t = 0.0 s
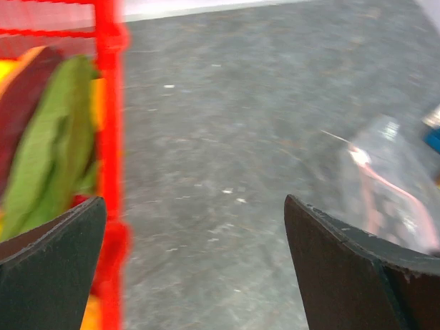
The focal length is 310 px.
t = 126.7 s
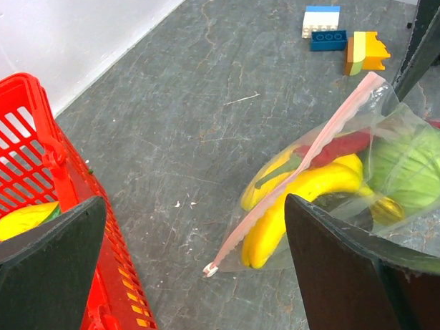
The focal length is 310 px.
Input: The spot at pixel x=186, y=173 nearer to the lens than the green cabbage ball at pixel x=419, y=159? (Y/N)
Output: N
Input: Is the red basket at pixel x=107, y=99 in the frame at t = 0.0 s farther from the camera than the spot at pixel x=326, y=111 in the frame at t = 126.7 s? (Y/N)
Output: N
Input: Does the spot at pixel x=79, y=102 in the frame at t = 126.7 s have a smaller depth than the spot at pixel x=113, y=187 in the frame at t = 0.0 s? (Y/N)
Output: N
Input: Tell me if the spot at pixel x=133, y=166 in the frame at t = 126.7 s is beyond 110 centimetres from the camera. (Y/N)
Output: N
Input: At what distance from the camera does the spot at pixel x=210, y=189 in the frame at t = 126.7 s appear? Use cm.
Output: approx. 49.5 centimetres
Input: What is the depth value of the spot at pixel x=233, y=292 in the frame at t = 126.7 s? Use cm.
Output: approx. 41.6 centimetres
